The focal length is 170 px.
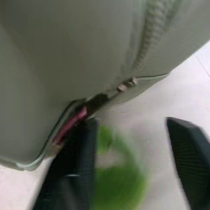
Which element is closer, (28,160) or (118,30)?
(118,30)

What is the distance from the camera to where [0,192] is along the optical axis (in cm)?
11.0

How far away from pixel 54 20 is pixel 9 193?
0.355ft

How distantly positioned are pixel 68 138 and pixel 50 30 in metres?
0.04

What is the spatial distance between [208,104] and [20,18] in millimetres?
170

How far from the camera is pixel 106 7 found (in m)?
0.05

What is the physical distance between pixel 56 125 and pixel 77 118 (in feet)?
0.03

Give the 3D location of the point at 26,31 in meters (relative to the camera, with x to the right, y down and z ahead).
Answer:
(-0.025, -0.024, 0.057)

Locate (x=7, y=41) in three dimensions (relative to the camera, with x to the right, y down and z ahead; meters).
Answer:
(-0.031, -0.021, 0.057)

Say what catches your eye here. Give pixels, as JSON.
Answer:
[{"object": "green plush keychain", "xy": [118, 179]}]

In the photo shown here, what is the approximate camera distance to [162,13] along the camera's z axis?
5.5cm

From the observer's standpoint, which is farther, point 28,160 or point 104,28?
point 28,160

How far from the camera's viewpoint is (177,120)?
0.09 metres

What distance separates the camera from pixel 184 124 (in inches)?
3.29

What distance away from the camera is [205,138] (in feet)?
0.23

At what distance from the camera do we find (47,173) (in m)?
0.07

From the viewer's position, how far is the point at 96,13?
5.5 cm
